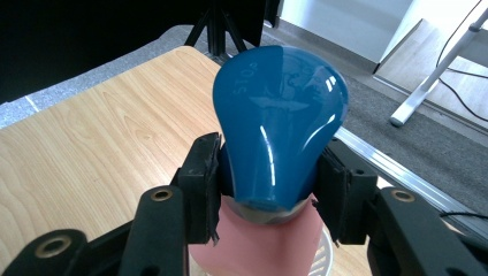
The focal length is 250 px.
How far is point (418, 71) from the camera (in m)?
1.489
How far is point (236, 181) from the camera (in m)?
0.073
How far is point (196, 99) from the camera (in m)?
0.438
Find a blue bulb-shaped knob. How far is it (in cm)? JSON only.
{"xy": [280, 90], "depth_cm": 7.7}
